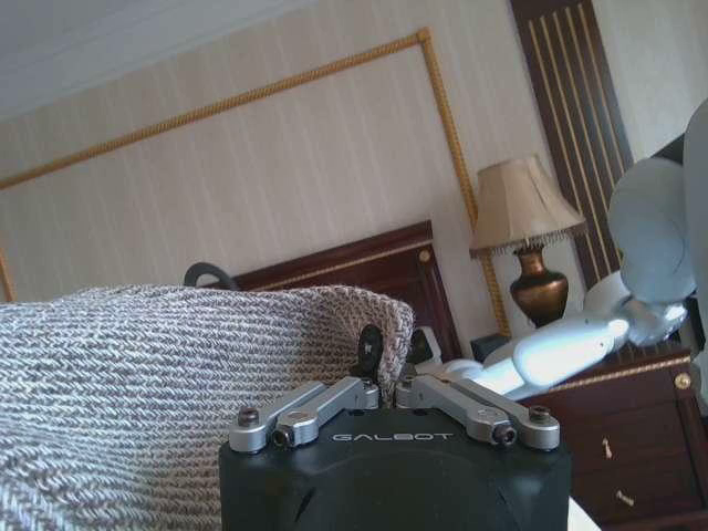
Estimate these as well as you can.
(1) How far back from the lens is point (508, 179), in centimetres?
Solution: Close to 154.4 centimetres.
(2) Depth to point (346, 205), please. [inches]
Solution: I'd estimate 78.1 inches.
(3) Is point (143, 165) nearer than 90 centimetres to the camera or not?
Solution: No
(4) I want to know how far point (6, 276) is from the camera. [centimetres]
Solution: The depth is 222.6 centimetres.
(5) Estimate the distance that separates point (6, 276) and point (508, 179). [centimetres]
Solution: I'd say 246.8 centimetres.
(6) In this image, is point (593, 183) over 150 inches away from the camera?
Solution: No
